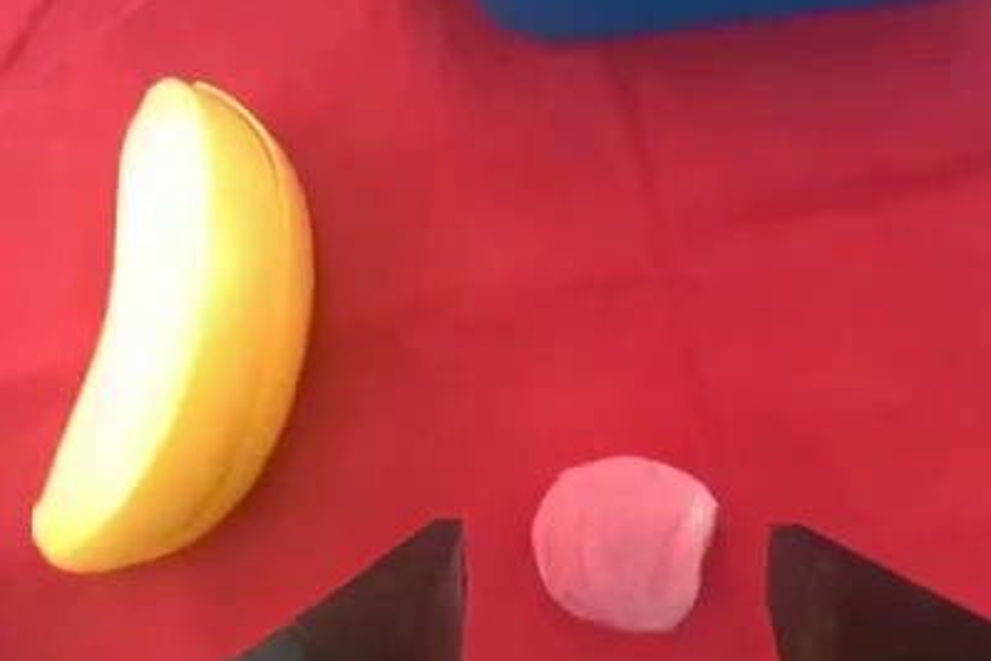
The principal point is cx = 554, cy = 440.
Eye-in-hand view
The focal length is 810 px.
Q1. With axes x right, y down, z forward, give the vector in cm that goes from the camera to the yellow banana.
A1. (-6.0, -2.0, 13.3)

